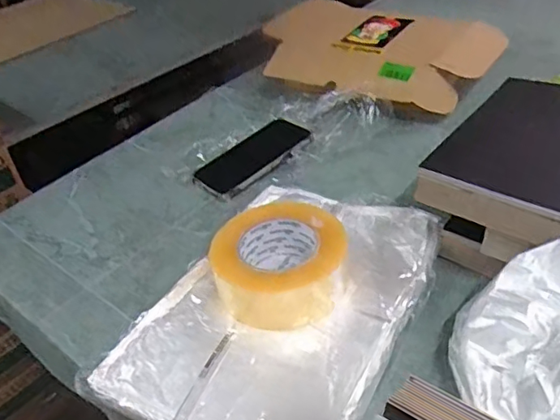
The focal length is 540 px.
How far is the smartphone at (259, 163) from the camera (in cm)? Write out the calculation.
Edges: (206, 189), (301, 126)
Real size across the line of sight ≈ 15.7 cm
Size in the image = √((301 − 206)² + (189 − 126)²) = 114 px
Depth = focal length × real size / size in the image = 540 × 15.7 / 114 = 74.4 cm
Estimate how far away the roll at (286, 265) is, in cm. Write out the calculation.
Edges: (207, 254), (346, 254)
Real size across the line of sight ≈ 13.4 cm
Size in the image = 346 − 207 = 139 px
Depth = focal length × real size / size in the image = 540 × 13.4 / 139 = 52.1 cm
